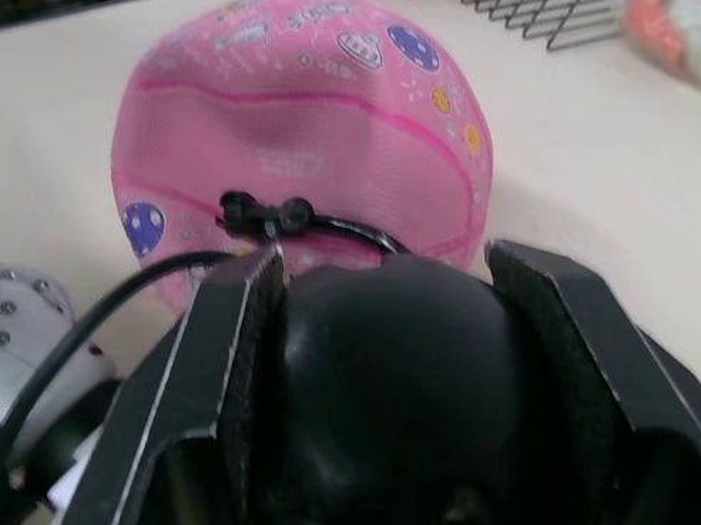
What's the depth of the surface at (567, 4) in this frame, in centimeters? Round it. Approx. 64 cm
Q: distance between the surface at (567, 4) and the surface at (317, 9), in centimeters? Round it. Approx. 55 cm
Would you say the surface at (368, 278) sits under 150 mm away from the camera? Yes
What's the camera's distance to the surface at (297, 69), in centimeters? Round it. Approx. 20 cm
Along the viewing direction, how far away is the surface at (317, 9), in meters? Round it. Approx. 0.20 m
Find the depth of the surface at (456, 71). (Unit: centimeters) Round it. Approx. 22 cm
